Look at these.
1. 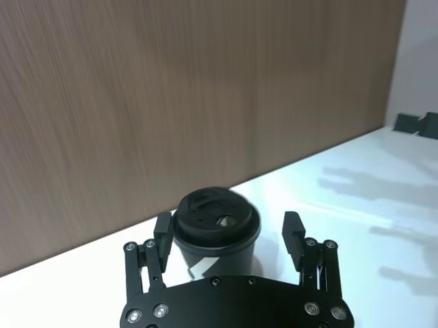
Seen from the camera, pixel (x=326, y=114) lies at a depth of 650 millimeters.
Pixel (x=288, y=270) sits 348 millimeters from the camera.
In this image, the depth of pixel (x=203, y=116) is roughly 450 millimeters.
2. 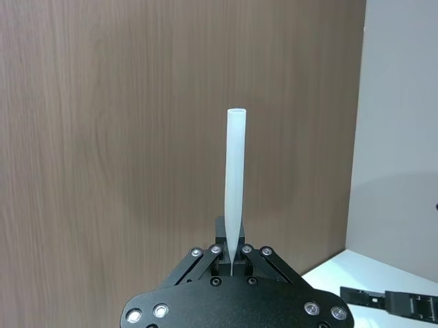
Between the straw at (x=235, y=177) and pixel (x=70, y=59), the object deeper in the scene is pixel (x=70, y=59).
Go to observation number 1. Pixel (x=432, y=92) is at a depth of 636 millimeters.
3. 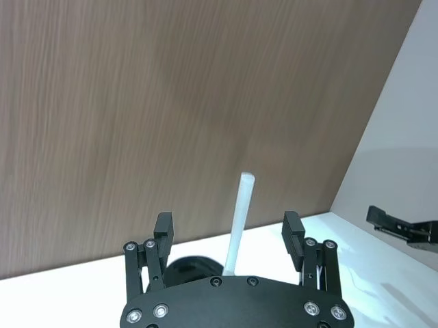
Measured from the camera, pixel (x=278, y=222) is 647 millimeters away.
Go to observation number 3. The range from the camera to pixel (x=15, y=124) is 233 millimeters.
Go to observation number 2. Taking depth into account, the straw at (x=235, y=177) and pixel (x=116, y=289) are 302 millimeters apart.
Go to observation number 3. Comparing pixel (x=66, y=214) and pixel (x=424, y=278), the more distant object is pixel (x=424, y=278).
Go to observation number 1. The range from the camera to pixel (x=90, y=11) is 313 millimeters.
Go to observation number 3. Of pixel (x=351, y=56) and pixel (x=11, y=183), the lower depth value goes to pixel (x=11, y=183).
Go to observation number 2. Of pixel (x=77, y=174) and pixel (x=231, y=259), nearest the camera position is pixel (x=231, y=259).
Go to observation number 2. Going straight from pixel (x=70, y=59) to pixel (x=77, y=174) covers 129 millimeters.
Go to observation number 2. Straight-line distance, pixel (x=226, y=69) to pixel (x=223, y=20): 74 millimeters.
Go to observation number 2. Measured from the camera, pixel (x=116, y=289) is 365 millimeters away.
